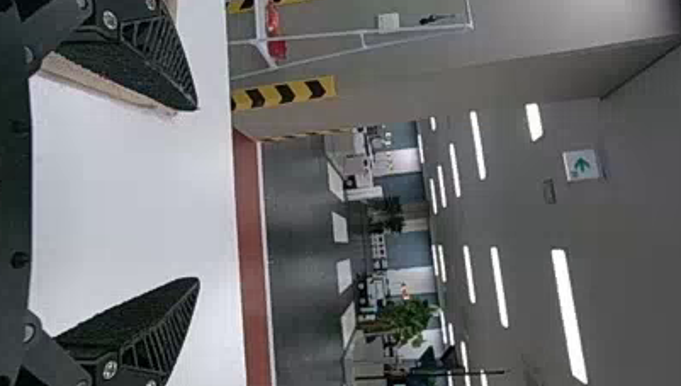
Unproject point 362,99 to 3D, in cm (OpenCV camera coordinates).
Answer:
(14.1, -59.9, 236.2)

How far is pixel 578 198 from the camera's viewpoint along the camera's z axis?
3.214m

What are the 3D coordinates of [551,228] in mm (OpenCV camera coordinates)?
(2218, 376, 3865)

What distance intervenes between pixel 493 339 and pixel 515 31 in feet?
20.740

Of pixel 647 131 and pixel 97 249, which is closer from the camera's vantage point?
pixel 97 249

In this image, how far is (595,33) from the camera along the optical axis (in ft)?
6.506

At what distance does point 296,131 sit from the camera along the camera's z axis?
2833 millimetres

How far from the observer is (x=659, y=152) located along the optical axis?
2.206 m

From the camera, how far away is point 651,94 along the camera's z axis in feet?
7.293

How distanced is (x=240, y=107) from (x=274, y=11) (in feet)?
1.981

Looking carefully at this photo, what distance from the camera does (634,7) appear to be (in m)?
1.972

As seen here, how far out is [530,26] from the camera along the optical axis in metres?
2.041

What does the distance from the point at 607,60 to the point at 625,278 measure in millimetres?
1584

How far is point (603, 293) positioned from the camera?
2.972m

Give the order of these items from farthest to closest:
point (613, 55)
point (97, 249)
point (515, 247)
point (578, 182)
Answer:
point (515, 247) > point (578, 182) > point (613, 55) > point (97, 249)

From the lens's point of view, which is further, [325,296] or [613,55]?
[325,296]

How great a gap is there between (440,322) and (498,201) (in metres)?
6.698

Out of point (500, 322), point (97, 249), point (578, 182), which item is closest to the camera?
point (97, 249)

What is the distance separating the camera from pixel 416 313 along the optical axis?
29.612 feet

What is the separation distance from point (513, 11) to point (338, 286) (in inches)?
205.95

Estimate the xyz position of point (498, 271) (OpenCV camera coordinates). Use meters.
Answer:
(2.544, 1.259, 5.927)
